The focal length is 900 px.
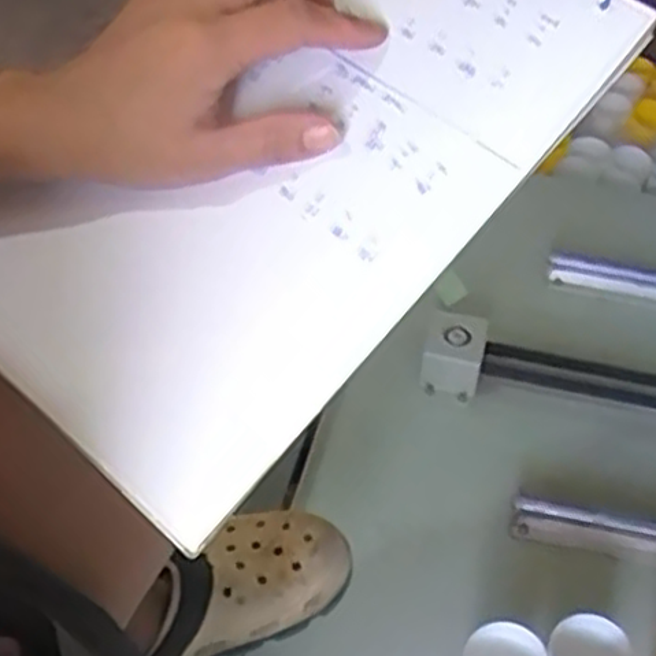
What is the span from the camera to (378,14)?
16.54 inches

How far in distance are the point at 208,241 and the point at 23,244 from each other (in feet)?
0.265

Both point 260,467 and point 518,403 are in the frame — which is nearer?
point 260,467

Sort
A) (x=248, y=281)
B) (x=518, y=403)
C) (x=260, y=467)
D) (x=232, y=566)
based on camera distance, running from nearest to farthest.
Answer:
(x=260, y=467) < (x=248, y=281) < (x=232, y=566) < (x=518, y=403)

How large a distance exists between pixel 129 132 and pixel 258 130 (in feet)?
0.168

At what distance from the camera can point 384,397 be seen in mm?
902

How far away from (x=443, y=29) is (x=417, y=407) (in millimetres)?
548

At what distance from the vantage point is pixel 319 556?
0.642m

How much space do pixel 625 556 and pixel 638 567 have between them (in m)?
0.016

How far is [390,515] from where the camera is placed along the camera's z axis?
33.16 inches

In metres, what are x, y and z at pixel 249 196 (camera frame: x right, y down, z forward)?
(-0.033, -0.055, 0.404)

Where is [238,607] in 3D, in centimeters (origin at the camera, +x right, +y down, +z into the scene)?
(-6.3, 19.6, 62.2)

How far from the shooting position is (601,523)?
778mm

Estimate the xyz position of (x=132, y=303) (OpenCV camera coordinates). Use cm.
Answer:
(-8.1, -0.9, 39.4)

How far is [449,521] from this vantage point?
840 millimetres

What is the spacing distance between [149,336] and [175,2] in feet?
0.432

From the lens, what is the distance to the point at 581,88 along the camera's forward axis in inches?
14.34

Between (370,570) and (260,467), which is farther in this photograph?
(370,570)

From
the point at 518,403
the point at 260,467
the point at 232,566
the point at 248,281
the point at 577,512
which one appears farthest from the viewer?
the point at 518,403

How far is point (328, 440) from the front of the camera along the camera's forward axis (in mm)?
868

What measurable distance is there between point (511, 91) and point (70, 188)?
197 millimetres

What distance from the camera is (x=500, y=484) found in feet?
2.801

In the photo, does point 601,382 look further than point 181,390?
Yes
